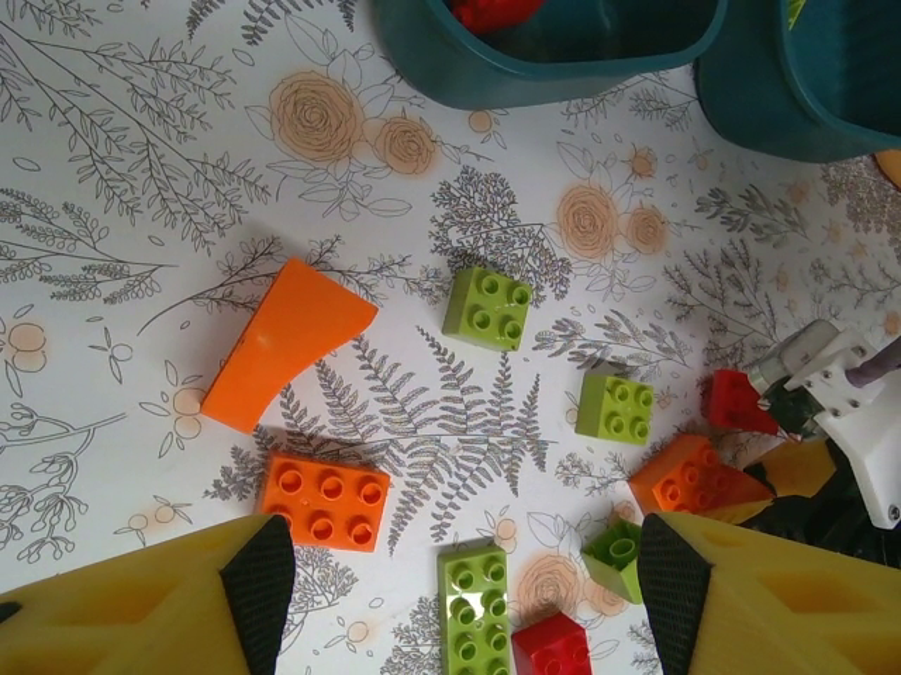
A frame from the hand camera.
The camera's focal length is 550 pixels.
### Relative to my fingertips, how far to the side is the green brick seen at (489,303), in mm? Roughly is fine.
13 mm to the right

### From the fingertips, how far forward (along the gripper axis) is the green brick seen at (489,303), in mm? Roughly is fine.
About 160 mm

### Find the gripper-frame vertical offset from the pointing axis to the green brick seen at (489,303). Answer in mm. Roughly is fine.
22 mm down

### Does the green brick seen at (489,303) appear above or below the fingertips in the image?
Above

